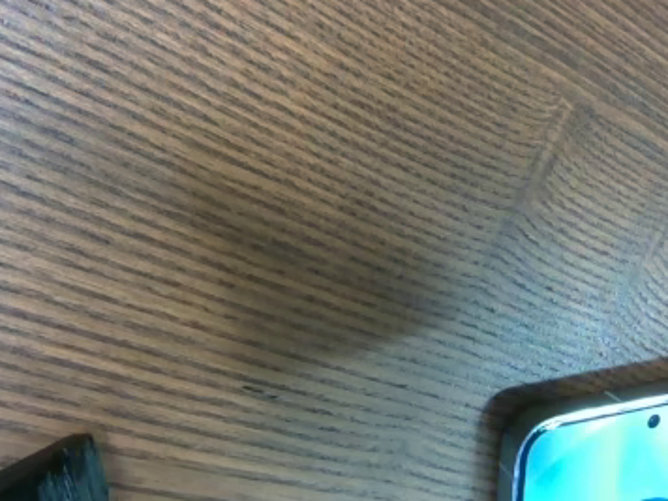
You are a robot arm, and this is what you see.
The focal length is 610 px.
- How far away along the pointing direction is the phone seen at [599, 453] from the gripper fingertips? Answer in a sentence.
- For the fingertips to be even with the phone seen at [599, 453], the arm must advance 0.03 meters.
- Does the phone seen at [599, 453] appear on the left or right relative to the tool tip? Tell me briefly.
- The phone seen at [599, 453] lies to the gripper's right.
